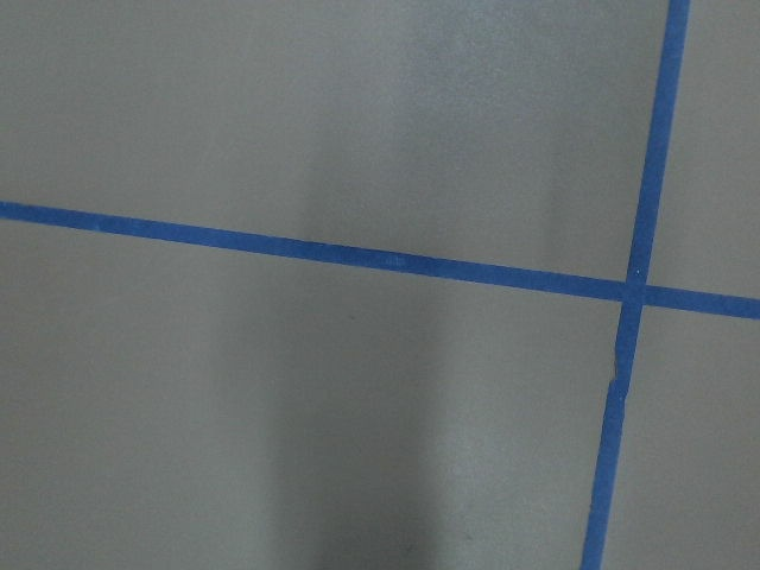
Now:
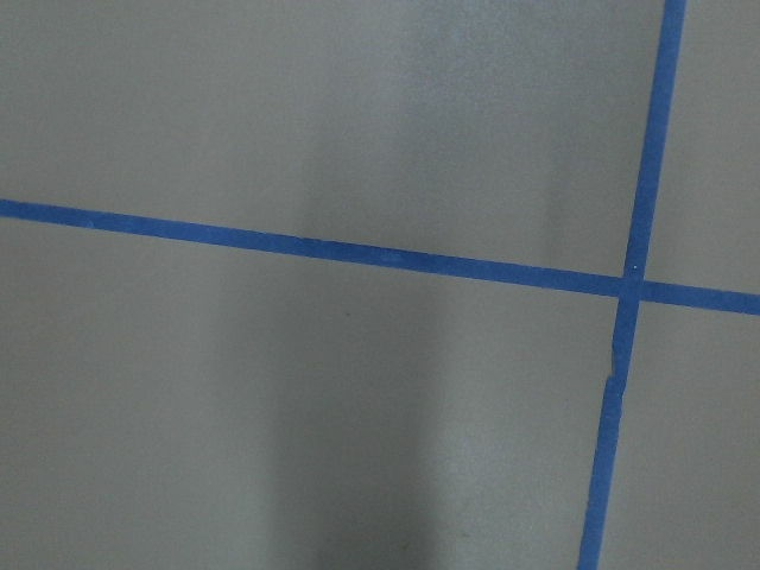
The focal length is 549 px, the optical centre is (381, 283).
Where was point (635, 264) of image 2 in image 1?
[638, 268]
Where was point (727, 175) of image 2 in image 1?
[729, 180]
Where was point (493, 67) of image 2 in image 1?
[497, 72]
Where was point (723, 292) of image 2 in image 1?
[725, 297]
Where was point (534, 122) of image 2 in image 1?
[538, 128]
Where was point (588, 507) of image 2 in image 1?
[590, 510]
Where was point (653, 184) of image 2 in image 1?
[656, 189]
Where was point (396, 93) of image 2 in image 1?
[400, 98]
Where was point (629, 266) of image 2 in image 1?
[632, 271]
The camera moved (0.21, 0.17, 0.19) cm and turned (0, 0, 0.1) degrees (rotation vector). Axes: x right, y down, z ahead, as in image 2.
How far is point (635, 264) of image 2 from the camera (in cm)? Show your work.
Match in image 1: (638, 268)
Lens distortion: small
Corrected for the turn = (638, 268) rotated by (0, 0, -0.1) degrees = (638, 268)
Disparity in y = 268 - 264 = 4 px, too small to triangulate
Depth: about 27.5 cm
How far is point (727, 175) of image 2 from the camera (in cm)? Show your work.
Match in image 1: (729, 180)
Lens distortion: small
Corrected for the turn = (729, 180) rotated by (0, 0, -0.1) degrees = (729, 179)
Disparity in y = 179 - 175 = 4 px, too small to triangulate
Depth: about 26.8 cm
